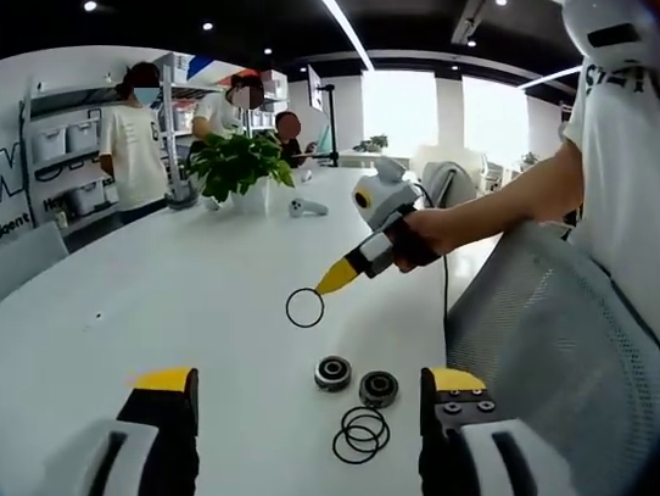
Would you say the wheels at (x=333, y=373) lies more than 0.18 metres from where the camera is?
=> yes
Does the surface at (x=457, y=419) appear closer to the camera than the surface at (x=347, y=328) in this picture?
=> yes
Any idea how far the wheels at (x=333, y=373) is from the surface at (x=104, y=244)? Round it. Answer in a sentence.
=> The straight-line distance between the wheels at (x=333, y=373) and the surface at (x=104, y=244) is 0.95 metres.
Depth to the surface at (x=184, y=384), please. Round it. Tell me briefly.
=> The depth of the surface at (x=184, y=384) is 0.08 metres.
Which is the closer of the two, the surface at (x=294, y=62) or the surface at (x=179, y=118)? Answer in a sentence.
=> Of the two, the surface at (x=294, y=62) and the surface at (x=179, y=118), the one nearest the camera is the surface at (x=179, y=118).
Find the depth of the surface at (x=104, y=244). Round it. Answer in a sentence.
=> The distance from the camera to the surface at (x=104, y=244) is 0.68 metres.
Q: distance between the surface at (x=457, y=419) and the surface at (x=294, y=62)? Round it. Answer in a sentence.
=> The direct distance between the surface at (x=457, y=419) and the surface at (x=294, y=62) works out to 5.77 metres.
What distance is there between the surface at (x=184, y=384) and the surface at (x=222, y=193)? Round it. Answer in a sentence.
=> Between the surface at (x=184, y=384) and the surface at (x=222, y=193), the distance is 0.83 metres.
